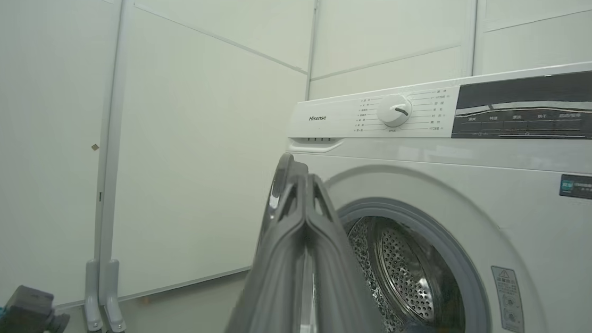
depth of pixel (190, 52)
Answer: 1.218 metres
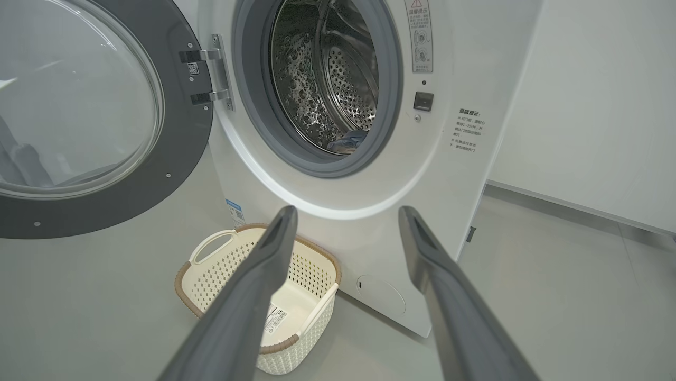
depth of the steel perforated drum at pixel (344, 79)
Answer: 0.790 metres
